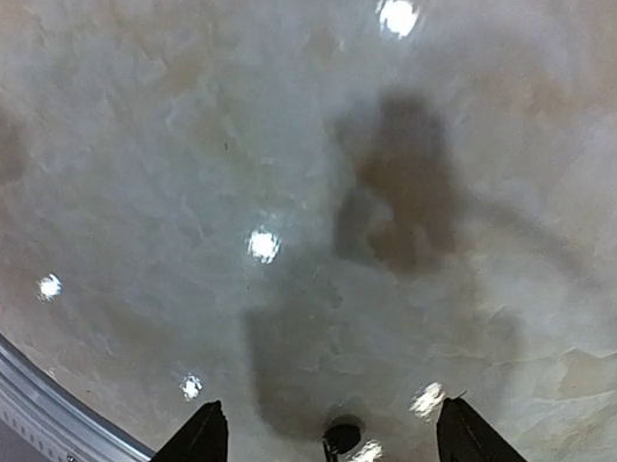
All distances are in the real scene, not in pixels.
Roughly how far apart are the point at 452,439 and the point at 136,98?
0.15 metres

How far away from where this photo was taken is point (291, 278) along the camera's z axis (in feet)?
0.49

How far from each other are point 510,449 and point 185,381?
160mm

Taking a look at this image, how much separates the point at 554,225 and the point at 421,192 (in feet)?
0.17

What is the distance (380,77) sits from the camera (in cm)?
11.9

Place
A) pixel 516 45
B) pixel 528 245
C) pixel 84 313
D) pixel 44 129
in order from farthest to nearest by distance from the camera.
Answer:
pixel 84 313
pixel 44 129
pixel 528 245
pixel 516 45

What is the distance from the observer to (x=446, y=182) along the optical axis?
126 millimetres

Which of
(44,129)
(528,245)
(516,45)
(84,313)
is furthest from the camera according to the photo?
(84,313)

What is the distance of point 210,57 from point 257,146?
0.119ft

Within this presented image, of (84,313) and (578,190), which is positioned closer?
(578,190)

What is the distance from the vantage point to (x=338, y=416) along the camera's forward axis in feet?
0.56

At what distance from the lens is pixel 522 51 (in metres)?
0.11

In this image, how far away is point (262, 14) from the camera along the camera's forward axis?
119 mm

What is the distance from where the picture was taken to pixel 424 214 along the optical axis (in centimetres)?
13.1

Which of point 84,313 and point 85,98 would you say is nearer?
point 85,98

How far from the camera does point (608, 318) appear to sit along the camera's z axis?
130 mm

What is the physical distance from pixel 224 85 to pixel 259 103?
0.048ft

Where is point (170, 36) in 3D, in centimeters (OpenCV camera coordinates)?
(-5.1, -7.0, 12.7)

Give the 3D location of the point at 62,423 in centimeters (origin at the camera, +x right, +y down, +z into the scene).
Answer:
(-18.6, 14.4, 23.5)

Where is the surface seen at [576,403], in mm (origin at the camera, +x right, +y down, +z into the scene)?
(126, 84, 146)

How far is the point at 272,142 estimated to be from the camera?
13.3 cm

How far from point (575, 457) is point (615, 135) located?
0.567 ft

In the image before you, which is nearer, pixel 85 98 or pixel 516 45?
pixel 516 45
